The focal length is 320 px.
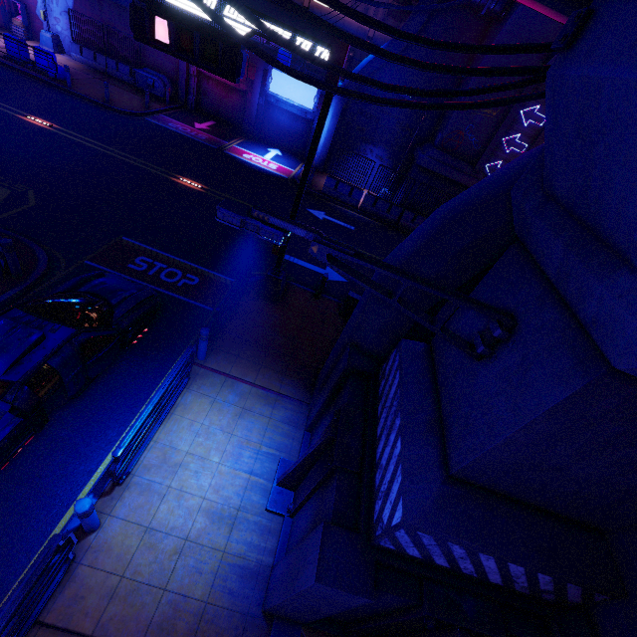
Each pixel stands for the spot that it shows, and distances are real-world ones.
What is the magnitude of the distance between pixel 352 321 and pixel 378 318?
1.08 meters

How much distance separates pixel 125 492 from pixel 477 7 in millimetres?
23322

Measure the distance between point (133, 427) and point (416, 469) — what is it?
4.70m

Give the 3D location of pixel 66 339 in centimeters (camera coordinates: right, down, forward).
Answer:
(-477, 40, 602)

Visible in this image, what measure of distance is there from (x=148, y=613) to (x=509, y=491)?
219 inches

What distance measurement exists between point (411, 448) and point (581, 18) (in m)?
4.26

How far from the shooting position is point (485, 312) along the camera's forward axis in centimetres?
323

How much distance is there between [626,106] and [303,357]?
850 centimetres

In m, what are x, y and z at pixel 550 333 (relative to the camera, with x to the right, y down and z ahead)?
(2.05, 0.14, 2.81)

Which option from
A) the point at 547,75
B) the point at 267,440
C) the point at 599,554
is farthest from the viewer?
the point at 267,440

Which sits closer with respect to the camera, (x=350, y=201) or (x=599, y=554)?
(x=599, y=554)

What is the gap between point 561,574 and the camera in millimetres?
3521

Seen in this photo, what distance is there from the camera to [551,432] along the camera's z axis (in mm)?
2723

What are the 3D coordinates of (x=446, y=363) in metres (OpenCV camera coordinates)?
(1.74, 0.62, 4.33)

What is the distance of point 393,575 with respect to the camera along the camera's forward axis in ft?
13.1

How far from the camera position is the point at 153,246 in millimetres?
11391

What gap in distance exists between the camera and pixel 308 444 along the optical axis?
301 inches

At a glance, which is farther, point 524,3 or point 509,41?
point 509,41

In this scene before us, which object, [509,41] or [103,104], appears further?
[103,104]

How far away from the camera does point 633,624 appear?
151 inches

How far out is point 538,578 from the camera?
3703 millimetres

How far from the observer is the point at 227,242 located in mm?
13086

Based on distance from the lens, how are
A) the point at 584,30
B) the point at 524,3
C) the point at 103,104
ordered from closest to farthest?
the point at 584,30 → the point at 524,3 → the point at 103,104
